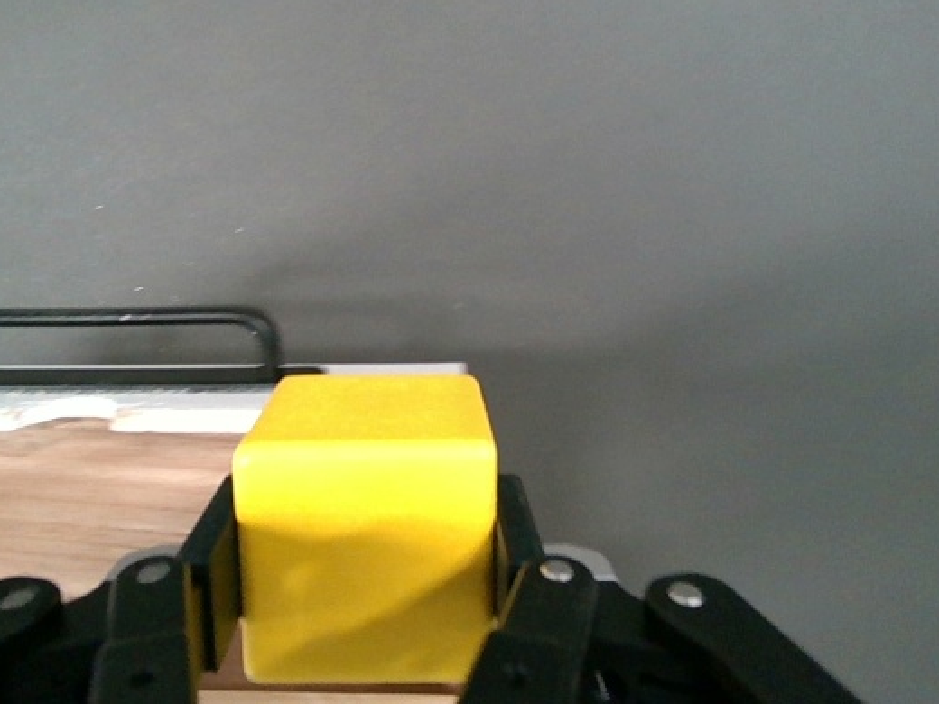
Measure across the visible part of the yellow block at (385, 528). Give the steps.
Physical span ≈ 4.7 cm
Endpoints: (239, 528), (492, 528)
Span in the image = 492 − 239 = 253 px
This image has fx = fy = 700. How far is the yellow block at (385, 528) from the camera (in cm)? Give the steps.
Distance = focal length × physical span ÷ span in the image = 700 × 4.7 ÷ 253 = 13.0 cm
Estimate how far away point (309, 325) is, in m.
0.452
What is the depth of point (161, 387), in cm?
29.0
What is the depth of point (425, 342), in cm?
45.1
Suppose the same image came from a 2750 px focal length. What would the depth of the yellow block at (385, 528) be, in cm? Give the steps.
Distance = focal length × physical span ÷ span in the image = 2750 × 4.7 ÷ 253 = 51.1 cm
